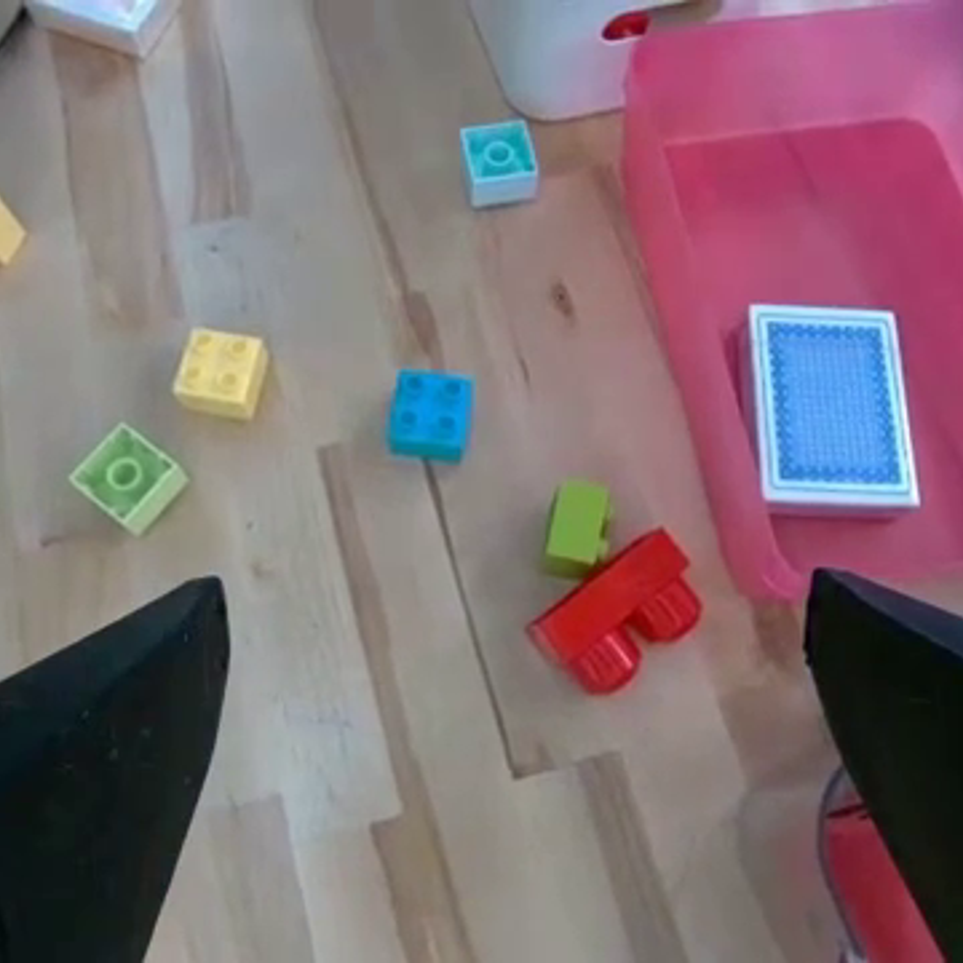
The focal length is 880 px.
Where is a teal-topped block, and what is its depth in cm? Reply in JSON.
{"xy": [498, 148], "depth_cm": 41.1}
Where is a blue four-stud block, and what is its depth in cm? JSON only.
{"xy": [434, 391], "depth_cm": 36.9}
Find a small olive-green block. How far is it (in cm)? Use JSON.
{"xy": [129, 480], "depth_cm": 35.9}
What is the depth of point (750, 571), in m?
0.336
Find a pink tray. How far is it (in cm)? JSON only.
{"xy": [862, 164], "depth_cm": 43.7}
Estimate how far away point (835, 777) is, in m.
0.336
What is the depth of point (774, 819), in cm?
33.3
